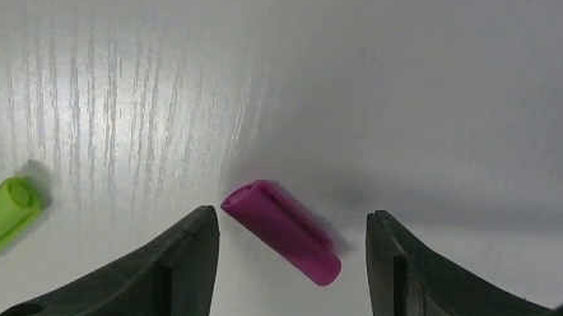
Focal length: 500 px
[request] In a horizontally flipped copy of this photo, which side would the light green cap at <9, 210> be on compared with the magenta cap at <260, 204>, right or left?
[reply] right
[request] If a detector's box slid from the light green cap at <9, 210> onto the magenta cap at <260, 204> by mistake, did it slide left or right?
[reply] right
